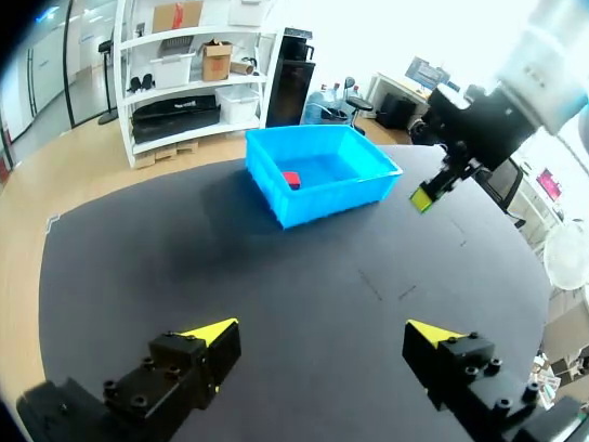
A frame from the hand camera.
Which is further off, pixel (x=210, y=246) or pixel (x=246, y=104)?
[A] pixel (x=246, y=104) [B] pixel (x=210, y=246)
[A] pixel (x=246, y=104)
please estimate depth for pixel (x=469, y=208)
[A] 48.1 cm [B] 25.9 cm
[A] 48.1 cm
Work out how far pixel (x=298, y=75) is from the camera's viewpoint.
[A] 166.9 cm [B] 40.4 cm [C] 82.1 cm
[A] 166.9 cm
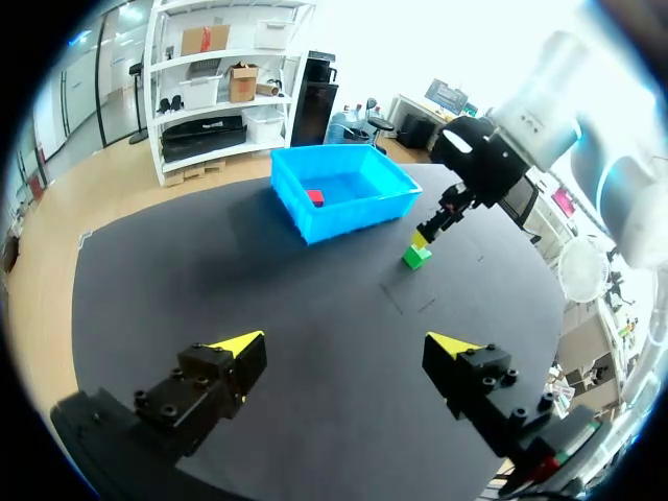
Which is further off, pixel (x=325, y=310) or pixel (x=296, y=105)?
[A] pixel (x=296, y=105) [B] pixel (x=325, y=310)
[A] pixel (x=296, y=105)
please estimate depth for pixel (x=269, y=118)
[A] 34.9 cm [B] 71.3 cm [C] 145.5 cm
[C] 145.5 cm
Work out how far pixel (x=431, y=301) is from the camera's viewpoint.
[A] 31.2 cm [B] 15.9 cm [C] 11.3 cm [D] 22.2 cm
[A] 31.2 cm
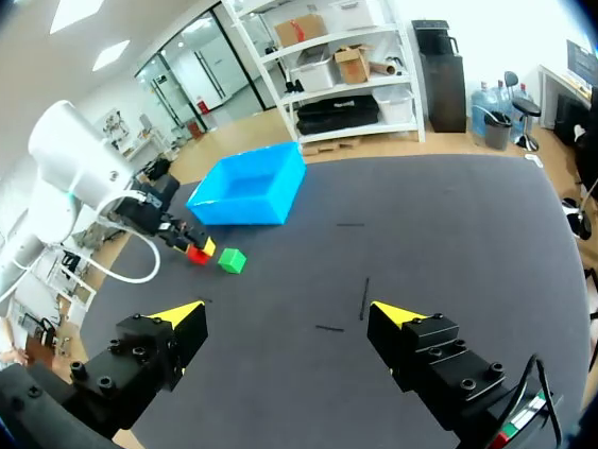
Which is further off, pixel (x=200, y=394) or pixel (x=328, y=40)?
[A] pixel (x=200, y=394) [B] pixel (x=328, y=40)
[B] pixel (x=328, y=40)
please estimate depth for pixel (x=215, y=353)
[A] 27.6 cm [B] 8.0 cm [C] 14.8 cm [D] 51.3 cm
[A] 27.6 cm
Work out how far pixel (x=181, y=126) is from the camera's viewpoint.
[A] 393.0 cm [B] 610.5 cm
[A] 393.0 cm
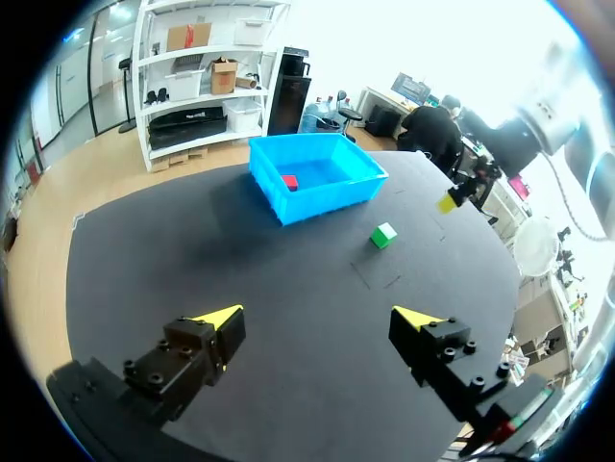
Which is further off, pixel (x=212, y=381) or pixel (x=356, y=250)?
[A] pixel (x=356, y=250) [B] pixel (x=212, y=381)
[A] pixel (x=356, y=250)
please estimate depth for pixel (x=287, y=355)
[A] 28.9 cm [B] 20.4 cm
[B] 20.4 cm
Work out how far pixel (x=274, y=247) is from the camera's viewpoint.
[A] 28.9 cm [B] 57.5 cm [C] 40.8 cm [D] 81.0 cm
[A] 28.9 cm
